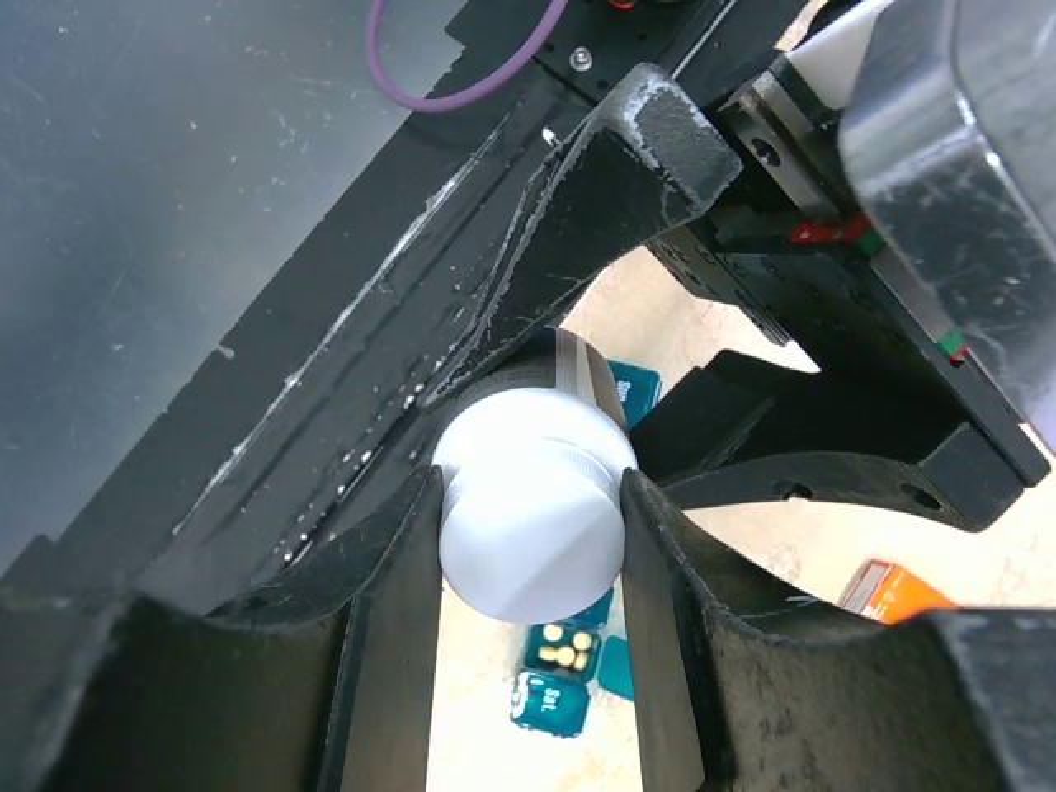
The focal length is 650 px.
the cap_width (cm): 2.9
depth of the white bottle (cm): 13.0
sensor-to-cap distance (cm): 12.7
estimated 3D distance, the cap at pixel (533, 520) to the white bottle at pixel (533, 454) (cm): 1.3
